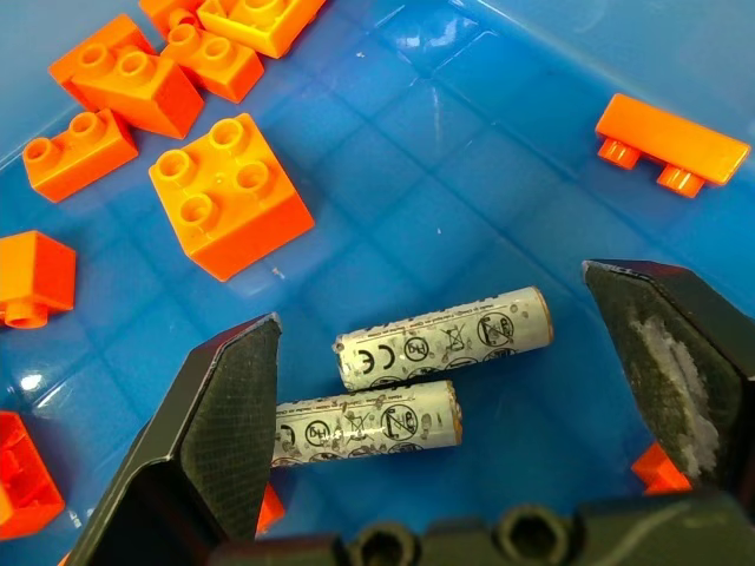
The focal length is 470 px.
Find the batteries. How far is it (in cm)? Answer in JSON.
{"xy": [442, 337], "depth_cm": 10.8}
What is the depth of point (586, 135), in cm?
13.2
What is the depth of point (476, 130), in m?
0.14
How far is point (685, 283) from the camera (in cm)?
7.6
